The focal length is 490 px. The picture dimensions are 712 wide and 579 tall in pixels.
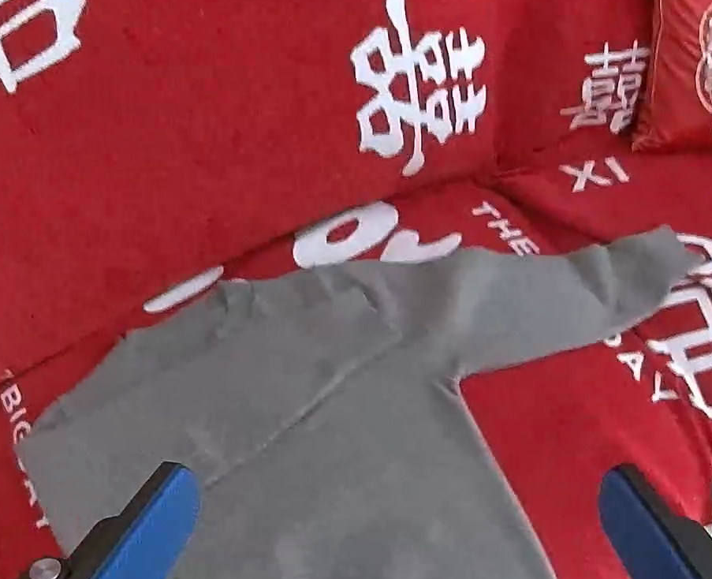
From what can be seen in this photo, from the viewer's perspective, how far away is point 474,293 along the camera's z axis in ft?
1.654

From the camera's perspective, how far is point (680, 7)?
19.06 inches

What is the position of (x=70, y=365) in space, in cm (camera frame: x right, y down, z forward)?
(-33.7, 8.2, 49.5)

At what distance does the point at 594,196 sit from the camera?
616mm

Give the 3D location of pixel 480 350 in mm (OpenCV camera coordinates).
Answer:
(124, 60, 470)

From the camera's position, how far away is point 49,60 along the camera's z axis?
0.313 metres

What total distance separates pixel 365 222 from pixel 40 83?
39.5 cm

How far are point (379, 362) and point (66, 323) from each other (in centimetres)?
34.5

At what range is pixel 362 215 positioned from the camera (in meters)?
0.588

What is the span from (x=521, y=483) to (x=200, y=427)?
1.009 feet

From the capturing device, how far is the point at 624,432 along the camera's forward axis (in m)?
0.423

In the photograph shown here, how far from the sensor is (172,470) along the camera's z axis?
0.331 feet

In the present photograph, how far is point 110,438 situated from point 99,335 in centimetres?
13.5

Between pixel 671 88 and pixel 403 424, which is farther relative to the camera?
pixel 671 88

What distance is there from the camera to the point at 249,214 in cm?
49.6

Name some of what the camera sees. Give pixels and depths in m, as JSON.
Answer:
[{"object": "red cushion", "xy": [702, 41], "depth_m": 0.501}, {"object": "red sofa", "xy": [237, 49], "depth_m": 0.385}]

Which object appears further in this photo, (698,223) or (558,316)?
(698,223)

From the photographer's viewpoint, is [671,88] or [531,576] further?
[671,88]
